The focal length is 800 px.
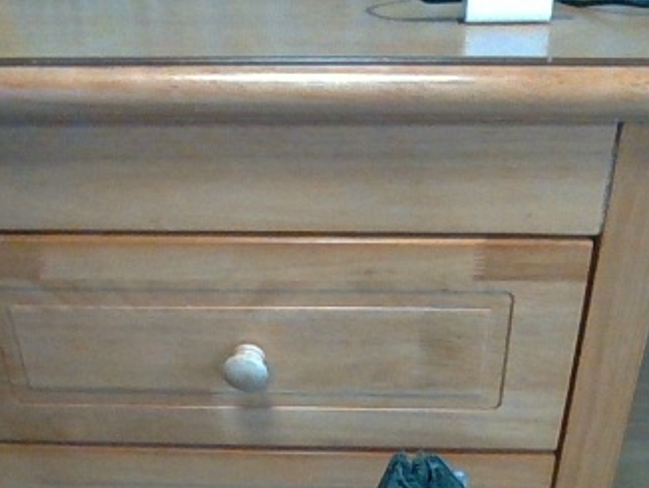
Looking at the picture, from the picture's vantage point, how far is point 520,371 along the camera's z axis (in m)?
0.447

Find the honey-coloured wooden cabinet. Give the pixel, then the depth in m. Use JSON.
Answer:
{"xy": [233, 206], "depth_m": 0.408}

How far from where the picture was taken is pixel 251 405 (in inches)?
18.44

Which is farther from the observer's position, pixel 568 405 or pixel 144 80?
pixel 568 405

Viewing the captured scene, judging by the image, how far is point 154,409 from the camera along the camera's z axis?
473 mm

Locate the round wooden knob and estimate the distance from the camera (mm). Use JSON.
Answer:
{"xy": [247, 369], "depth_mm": 434}

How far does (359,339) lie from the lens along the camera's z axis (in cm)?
44.2

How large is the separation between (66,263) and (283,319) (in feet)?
0.396

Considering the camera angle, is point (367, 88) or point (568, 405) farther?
point (568, 405)

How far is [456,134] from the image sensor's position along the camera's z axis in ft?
1.261

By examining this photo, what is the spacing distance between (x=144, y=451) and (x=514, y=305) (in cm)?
24.5

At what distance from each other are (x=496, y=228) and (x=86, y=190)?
8.29 inches

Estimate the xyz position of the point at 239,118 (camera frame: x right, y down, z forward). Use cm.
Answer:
(-4.0, -5.9, 37.8)

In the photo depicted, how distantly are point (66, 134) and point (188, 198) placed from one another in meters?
0.066

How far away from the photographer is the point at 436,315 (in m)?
0.432

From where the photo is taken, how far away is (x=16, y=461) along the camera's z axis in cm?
50.0

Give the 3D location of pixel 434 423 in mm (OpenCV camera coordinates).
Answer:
(66, 108, 469)

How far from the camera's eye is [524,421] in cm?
46.5
